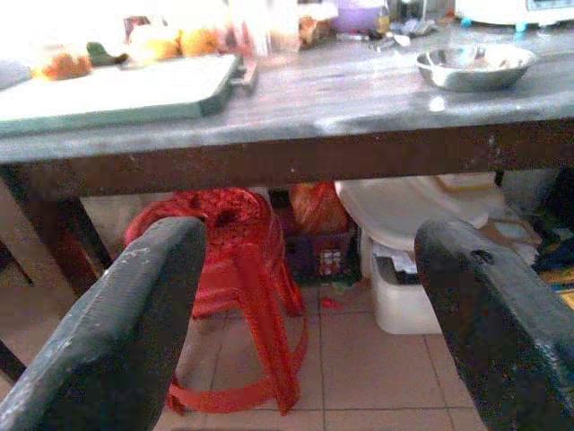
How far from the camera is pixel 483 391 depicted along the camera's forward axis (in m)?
0.071

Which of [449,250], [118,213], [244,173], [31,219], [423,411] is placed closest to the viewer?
[449,250]

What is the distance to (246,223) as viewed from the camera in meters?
0.677

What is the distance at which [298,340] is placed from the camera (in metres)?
0.966

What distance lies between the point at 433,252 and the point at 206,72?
1.696 feet

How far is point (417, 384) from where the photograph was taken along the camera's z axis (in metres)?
0.865

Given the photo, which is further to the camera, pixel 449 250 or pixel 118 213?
pixel 118 213

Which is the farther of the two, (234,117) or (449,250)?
(234,117)

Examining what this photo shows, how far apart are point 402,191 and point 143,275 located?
994 mm

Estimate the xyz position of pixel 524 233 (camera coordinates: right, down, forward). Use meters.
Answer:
(0.569, 0.049, 0.892)

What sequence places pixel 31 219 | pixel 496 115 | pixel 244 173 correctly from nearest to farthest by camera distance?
1. pixel 496 115
2. pixel 244 173
3. pixel 31 219

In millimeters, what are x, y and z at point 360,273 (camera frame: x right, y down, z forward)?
(210, 184, 1117)

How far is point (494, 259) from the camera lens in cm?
7.2

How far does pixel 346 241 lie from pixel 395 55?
576mm

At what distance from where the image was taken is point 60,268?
58.0 cm

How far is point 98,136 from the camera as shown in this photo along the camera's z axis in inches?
15.88

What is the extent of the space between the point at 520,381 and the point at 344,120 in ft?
1.130

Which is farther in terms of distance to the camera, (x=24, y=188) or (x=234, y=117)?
(x=24, y=188)

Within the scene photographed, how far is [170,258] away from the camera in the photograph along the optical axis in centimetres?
7.5

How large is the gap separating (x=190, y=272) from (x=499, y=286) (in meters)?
0.066

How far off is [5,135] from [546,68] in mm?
666

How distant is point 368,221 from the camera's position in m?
0.920

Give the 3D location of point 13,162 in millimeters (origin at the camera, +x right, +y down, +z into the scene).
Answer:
(-331, -59, 433)
